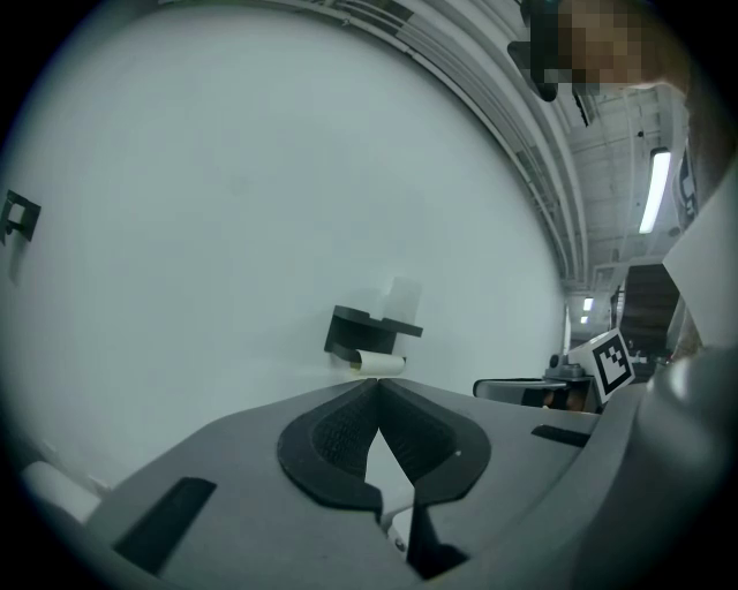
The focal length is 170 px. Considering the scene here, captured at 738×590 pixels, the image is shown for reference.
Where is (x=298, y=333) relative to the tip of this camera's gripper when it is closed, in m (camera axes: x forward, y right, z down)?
(0.205, -0.149, 0.022)

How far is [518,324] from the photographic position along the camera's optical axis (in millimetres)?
877

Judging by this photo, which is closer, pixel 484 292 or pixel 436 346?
pixel 436 346

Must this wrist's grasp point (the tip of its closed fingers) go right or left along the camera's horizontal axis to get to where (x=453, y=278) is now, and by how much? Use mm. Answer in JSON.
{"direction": "right", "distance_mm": 262}

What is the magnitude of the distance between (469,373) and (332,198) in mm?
754

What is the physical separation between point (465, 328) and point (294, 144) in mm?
741

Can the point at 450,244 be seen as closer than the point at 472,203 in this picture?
Yes

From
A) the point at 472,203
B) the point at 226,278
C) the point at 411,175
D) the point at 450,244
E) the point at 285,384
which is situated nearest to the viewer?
the point at 226,278

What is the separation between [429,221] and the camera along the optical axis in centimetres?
48.9

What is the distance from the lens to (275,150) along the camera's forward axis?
0.280 metres

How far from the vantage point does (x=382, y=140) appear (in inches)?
16.19

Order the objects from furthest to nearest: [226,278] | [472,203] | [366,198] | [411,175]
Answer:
[472,203] > [411,175] > [366,198] > [226,278]

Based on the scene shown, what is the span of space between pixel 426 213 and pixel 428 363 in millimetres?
451

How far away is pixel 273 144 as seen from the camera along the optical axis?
277mm

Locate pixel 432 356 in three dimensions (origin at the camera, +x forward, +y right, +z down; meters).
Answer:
(0.496, 0.186, 0.190)

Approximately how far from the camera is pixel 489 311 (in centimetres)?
66.9

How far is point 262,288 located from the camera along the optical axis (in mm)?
284

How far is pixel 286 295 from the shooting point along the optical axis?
0.305 meters

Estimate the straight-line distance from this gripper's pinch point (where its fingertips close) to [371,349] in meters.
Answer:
0.292

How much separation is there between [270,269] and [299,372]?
0.208 meters

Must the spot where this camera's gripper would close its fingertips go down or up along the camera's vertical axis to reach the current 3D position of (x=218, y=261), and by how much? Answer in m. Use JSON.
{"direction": "up", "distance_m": 0.112}

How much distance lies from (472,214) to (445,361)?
574 mm

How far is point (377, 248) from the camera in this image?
40.2 cm

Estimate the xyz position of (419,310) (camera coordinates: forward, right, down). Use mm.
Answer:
(465, 130, 44)

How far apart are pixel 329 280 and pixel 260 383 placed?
244 mm

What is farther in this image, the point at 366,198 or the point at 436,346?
the point at 436,346

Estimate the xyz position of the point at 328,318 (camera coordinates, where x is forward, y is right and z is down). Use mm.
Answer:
(344, -88, 49)
